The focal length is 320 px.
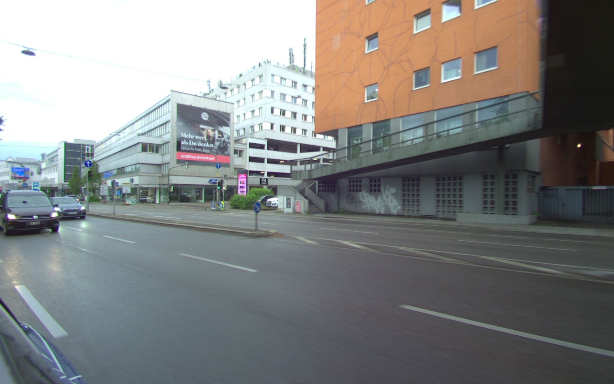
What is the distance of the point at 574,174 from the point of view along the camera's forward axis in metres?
26.7

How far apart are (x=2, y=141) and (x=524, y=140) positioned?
2288 inches

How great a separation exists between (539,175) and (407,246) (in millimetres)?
16166

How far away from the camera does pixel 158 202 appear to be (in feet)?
189

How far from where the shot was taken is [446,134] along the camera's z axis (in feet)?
58.5

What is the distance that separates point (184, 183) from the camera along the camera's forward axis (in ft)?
180

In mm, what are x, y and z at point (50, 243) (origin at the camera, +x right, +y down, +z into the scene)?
(-8206, 1661, 10380)

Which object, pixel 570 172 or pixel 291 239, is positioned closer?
pixel 291 239

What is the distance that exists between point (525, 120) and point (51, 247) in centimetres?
1951

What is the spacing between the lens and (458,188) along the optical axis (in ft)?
68.1

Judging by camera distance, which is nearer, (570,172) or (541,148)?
(541,148)

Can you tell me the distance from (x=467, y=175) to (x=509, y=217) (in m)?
3.83

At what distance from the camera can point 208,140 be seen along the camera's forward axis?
57.9 m

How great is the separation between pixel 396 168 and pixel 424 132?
3204mm

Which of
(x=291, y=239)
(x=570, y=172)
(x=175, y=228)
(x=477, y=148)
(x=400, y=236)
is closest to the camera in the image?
(x=291, y=239)

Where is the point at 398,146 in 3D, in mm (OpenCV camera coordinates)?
(7253, -3275, 23922)

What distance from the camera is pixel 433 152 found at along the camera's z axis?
18.6m

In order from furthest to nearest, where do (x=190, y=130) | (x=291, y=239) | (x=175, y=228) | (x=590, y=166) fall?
(x=190, y=130) → (x=590, y=166) → (x=175, y=228) → (x=291, y=239)

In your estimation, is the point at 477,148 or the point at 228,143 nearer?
the point at 477,148

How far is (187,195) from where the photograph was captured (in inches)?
2381

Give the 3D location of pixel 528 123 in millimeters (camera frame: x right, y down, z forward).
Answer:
(10608, -3063, 14982)

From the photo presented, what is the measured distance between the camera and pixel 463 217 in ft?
62.7

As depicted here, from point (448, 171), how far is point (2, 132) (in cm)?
5406
